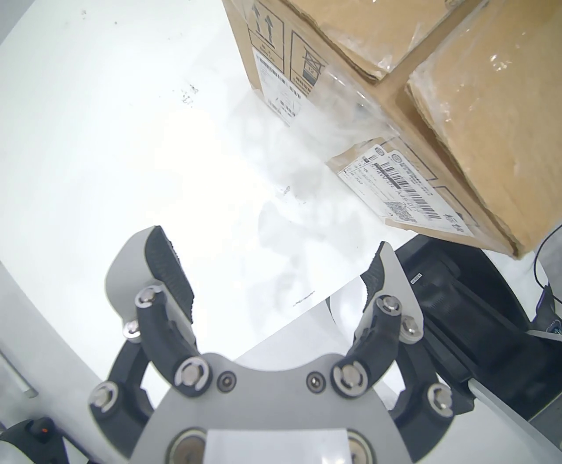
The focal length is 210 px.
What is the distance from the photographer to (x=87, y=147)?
0.27 m

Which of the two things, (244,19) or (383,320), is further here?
(244,19)

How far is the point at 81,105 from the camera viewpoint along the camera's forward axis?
25.7cm

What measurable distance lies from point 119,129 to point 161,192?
9.8 cm

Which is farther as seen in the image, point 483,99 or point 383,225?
point 383,225

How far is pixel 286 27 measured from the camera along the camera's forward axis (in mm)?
101

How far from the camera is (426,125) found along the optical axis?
3.95 inches

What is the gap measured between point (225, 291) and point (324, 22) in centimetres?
28.2

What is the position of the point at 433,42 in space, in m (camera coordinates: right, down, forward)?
(0.078, -0.094, 0.093)

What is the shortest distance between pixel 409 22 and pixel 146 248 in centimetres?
16.2

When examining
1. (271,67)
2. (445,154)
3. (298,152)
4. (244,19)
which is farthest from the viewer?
(298,152)

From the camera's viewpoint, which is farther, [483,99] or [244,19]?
[244,19]

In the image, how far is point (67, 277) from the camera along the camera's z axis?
300mm

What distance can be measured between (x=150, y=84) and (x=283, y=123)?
0.18 meters

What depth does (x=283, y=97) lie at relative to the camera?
0.602 feet

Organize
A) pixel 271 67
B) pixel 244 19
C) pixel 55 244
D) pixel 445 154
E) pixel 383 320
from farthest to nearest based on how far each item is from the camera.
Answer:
pixel 55 244
pixel 271 67
pixel 244 19
pixel 445 154
pixel 383 320

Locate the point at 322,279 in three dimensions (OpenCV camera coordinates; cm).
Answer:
(6.6, 6.1, 28.4)

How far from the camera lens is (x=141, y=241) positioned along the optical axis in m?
0.09

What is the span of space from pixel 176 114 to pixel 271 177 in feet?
0.47

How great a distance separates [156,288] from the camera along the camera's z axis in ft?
0.27

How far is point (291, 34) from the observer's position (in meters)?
0.10

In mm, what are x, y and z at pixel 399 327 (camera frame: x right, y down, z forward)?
(47, 35, 77)

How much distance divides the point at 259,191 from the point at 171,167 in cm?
11.8
